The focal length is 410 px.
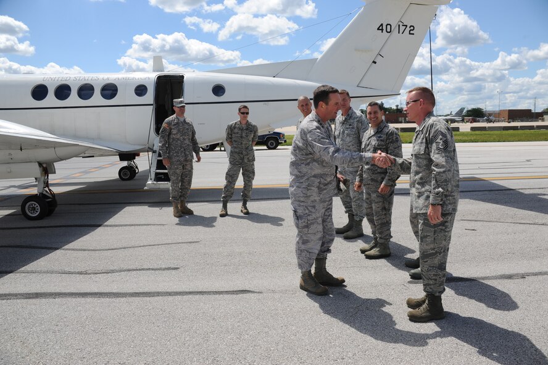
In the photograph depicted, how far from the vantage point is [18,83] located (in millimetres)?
10250

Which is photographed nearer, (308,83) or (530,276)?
(530,276)

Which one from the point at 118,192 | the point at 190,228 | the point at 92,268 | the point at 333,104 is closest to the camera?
the point at 333,104

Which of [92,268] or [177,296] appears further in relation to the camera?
[92,268]

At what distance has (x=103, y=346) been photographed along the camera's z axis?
324 cm

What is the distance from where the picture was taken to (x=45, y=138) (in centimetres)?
771

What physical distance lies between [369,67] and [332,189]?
7601 mm

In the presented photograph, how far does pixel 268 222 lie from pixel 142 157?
1801 cm

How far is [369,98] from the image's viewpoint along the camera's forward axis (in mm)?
10977

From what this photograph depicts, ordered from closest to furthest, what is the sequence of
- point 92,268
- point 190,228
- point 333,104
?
1. point 333,104
2. point 92,268
3. point 190,228

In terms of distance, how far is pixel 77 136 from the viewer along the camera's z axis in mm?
10398

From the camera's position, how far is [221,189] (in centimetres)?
1099

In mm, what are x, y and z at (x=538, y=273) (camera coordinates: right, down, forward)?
(2914, 1000, 4559)

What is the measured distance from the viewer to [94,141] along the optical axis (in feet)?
34.1

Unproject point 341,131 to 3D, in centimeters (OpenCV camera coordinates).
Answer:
(101, -75, 617)

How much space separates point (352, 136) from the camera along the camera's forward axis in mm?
6023

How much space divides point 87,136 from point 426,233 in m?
9.26

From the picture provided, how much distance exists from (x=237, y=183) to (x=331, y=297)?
8.19 metres

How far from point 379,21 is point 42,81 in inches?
341

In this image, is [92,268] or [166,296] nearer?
[166,296]

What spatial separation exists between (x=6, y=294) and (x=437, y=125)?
4.52 meters

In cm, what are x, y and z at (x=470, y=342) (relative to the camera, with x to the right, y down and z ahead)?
(152, 124, 320)

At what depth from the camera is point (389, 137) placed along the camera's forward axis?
5223 mm
